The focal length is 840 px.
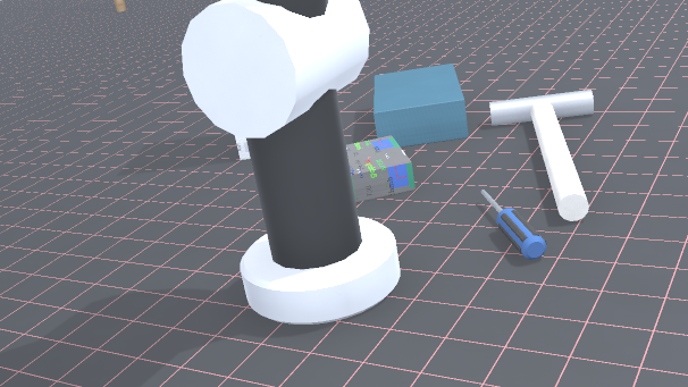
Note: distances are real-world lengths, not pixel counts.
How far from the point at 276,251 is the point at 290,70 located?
15.9cm

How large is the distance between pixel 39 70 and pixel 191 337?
4.205ft

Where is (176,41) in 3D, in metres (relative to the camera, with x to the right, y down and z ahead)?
(-0.358, -0.325, 1.786)

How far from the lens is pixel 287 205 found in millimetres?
612

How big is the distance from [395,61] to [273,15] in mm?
780

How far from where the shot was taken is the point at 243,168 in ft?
3.174

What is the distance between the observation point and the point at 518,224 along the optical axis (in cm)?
67.7

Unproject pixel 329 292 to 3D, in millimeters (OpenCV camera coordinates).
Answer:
(-10, 72, 609)

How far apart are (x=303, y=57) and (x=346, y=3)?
7.7 cm

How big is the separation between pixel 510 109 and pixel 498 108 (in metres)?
0.012

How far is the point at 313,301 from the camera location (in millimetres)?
611

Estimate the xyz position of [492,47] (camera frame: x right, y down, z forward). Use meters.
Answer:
(0.225, -0.222, 1.290)

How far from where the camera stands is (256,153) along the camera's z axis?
0.609m

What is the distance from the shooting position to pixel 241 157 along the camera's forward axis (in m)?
0.994

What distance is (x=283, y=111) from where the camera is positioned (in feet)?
1.830

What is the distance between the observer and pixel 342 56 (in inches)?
23.28

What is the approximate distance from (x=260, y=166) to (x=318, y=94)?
7.0 centimetres

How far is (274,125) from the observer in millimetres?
566
